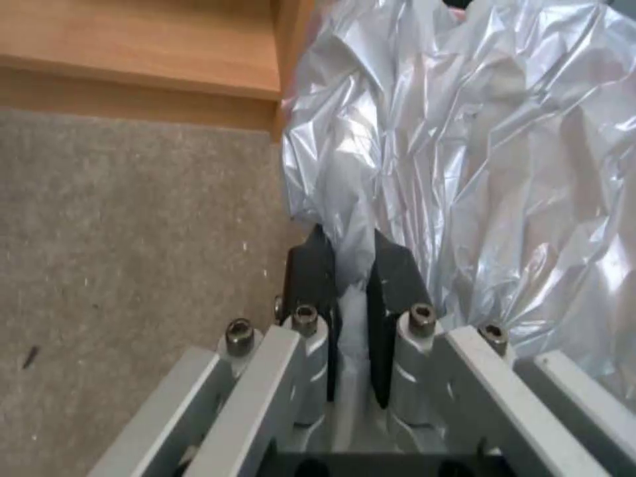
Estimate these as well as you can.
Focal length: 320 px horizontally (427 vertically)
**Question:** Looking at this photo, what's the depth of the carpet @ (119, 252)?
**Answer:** Roughly 0.325 m.

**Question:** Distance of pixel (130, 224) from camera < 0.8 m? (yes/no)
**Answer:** Yes

